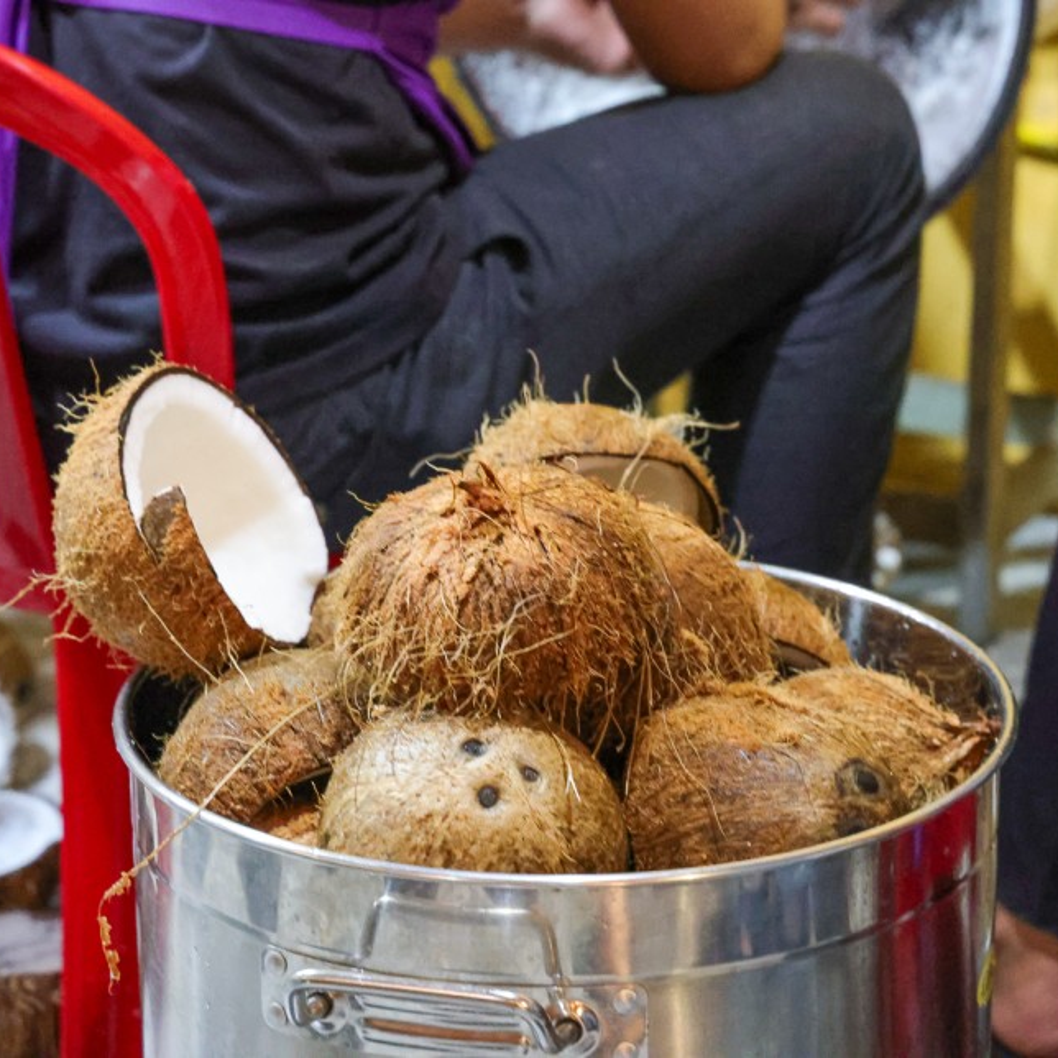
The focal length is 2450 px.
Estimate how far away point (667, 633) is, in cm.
88.2
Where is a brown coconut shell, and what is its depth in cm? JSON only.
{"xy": [508, 602], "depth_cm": 83.5}
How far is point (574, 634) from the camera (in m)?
0.841
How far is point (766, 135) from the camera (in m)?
1.196
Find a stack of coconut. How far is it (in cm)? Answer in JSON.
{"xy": [482, 648], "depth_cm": 83.1}
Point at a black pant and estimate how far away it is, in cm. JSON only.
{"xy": [672, 296], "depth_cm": 116.8}
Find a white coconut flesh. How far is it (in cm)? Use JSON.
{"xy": [227, 496], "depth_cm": 97.4}
